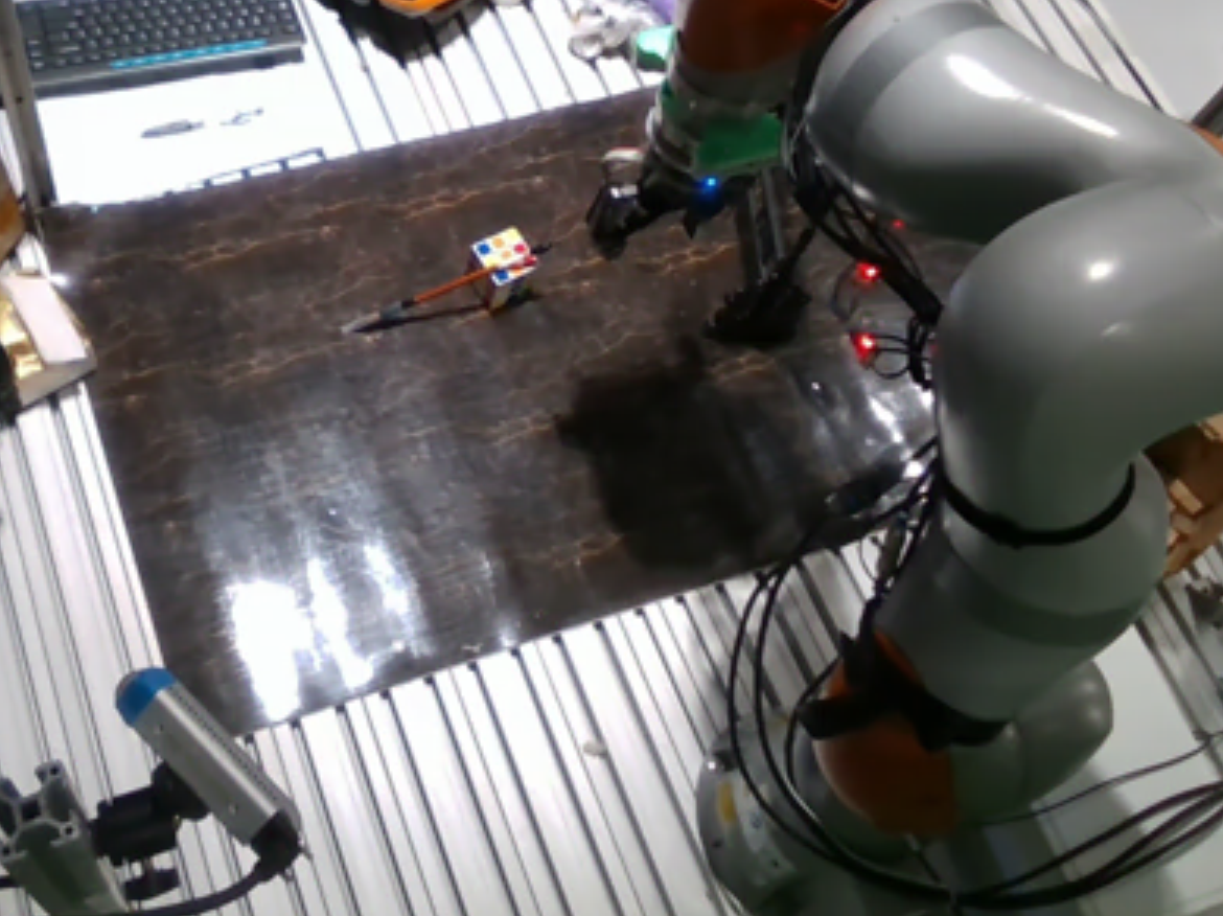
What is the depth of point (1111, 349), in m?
0.689
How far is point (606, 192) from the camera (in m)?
1.236
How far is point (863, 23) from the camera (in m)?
0.870
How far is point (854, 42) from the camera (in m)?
0.868
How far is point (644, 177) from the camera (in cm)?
122.7
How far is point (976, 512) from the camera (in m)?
0.816
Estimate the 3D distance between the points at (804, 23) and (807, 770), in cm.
51.7
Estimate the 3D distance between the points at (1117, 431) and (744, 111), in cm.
45.5
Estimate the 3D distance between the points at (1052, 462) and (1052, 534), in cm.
6.9
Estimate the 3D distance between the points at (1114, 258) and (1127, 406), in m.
0.073
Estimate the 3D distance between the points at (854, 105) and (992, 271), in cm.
17.7
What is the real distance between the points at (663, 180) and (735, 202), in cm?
12.2
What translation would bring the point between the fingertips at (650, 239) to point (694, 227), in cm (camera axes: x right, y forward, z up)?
4.2, 0.2, 1.2
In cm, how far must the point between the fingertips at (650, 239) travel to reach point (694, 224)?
4.4
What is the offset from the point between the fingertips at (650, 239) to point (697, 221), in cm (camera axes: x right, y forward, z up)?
4.3, -0.7, 1.7
